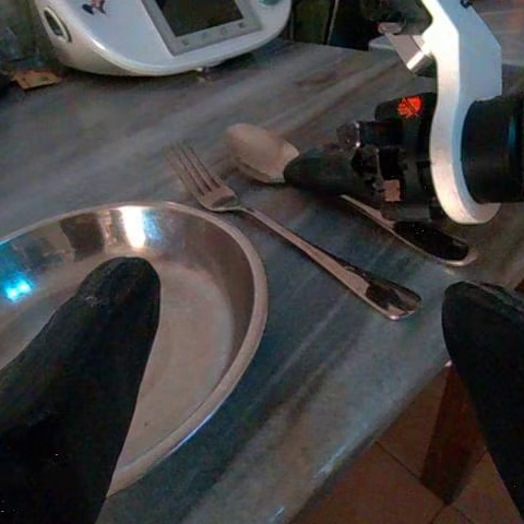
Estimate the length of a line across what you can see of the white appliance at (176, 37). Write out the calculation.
True size ≈ 24.8 cm
Endpoints: (49, 37), (273, 37)
Size in the image = 273 - 49 = 224 px
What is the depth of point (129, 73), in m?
0.452
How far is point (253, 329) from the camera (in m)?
0.158
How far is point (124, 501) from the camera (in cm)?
14.3
